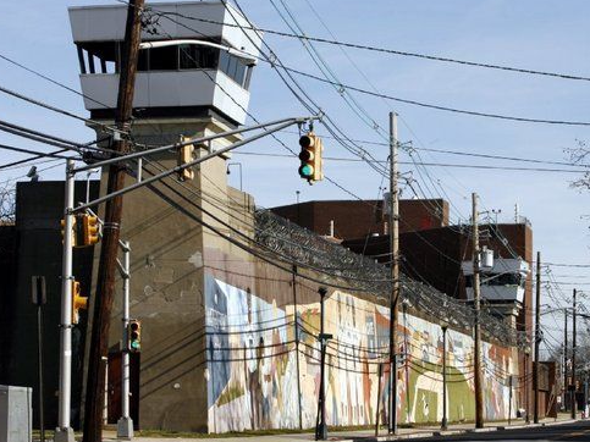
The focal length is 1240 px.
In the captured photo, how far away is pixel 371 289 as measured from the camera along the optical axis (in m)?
63.5

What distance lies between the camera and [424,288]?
249ft

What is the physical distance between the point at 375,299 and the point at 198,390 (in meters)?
23.0

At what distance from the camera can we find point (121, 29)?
44825 mm

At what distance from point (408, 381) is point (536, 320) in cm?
1172

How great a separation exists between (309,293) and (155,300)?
11.1 metres

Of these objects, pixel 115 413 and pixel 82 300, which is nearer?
pixel 82 300

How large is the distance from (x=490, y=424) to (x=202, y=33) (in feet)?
138

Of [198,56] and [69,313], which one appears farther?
[198,56]

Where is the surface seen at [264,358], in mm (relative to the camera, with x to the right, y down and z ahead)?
(-1217, 5480, 49253)

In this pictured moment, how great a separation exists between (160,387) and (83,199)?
8.37 m

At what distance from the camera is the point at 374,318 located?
2584 inches

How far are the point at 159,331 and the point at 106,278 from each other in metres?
18.5

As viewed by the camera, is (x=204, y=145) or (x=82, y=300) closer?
(x=82, y=300)

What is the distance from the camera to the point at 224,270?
46.9 metres

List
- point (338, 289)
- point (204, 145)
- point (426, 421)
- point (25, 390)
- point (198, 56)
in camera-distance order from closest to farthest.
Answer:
point (25, 390)
point (204, 145)
point (198, 56)
point (338, 289)
point (426, 421)

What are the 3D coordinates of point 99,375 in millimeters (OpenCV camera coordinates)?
(-4290, 3392, 27144)

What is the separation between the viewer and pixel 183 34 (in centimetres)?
4515

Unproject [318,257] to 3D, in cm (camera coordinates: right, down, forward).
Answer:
(104, 161, 5533)

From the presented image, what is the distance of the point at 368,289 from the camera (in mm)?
62305

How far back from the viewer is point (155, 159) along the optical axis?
150 ft

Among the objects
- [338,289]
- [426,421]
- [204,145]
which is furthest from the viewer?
[426,421]

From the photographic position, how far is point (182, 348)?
4503cm
